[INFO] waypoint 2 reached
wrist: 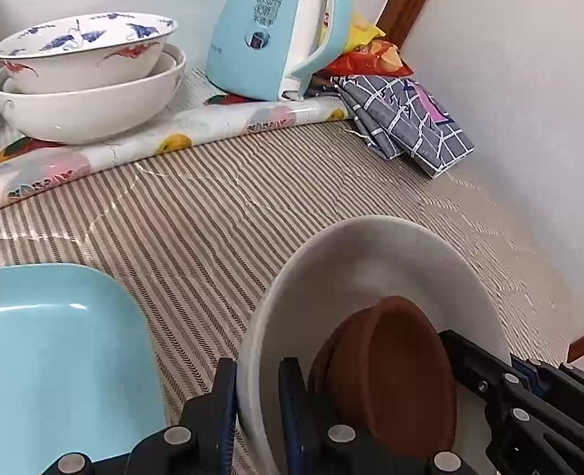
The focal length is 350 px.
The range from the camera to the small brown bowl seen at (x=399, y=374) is 0.126m.
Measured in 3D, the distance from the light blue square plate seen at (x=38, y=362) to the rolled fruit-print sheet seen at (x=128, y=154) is 0.192m.
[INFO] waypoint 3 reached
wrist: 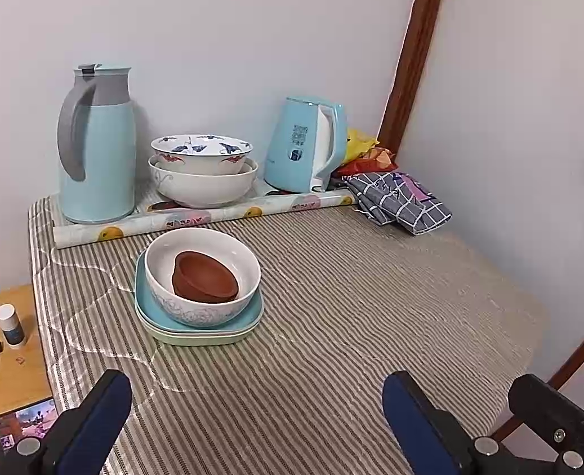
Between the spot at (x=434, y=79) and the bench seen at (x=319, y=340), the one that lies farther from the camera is the spot at (x=434, y=79).
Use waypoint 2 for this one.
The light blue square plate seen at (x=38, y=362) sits 0.148m from the camera.
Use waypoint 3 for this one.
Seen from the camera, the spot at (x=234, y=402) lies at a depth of 0.298m.
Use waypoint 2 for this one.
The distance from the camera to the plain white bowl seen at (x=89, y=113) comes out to 0.225m.
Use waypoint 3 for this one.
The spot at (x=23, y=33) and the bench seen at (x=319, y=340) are 0.634m apart.
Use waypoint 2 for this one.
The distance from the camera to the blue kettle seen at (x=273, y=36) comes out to 0.365m.
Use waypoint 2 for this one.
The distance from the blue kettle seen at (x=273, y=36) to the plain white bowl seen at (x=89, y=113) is 0.242m.
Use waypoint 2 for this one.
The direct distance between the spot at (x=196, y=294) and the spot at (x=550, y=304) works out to 0.546m.
